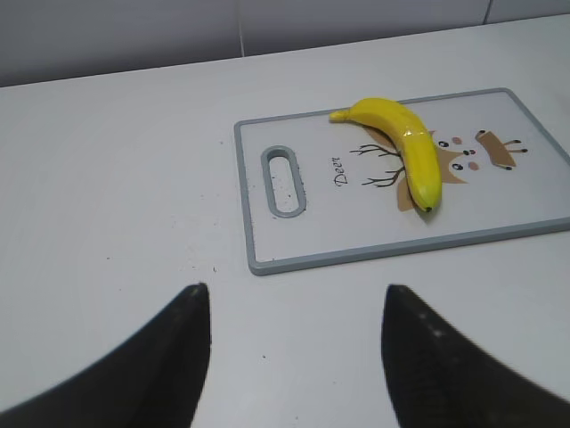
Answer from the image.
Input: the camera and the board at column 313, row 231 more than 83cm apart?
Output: No.
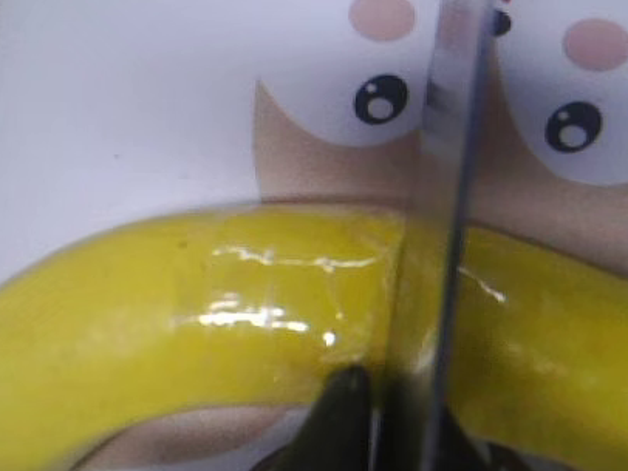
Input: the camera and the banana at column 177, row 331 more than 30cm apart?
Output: No.
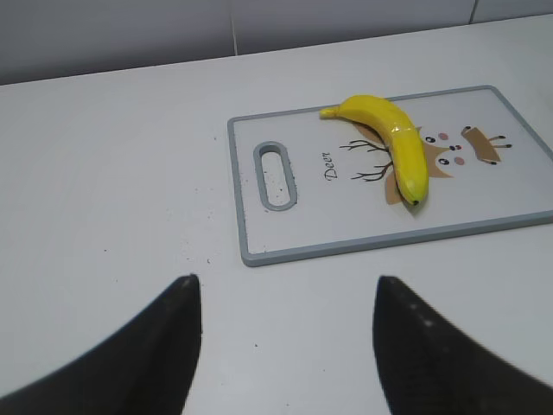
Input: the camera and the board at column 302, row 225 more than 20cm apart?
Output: Yes.
